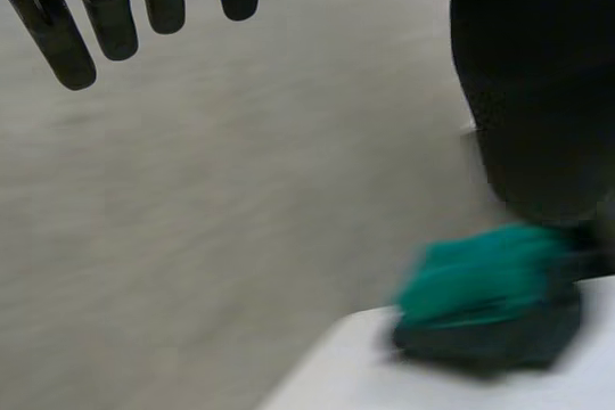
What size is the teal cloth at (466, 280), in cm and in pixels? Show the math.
Physical size ≈ 19.6 cm
Edge pixels: (399, 296), (551, 262)
Size in the image = sqrt((551 - 399)^2 + (296 - 262)^2) = 156 px
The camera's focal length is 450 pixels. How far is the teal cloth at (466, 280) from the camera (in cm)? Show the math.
Distance = focal length * physical size / size in the image = 450 * 19.6 / 156 = 56.5 cm
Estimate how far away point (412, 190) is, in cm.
128.7
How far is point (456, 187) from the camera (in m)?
1.46
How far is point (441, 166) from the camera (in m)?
1.44
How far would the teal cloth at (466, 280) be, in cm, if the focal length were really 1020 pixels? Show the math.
Distance = focal length * physical size / size in the image = 1020 * 19.6 / 156 = 128.2 cm
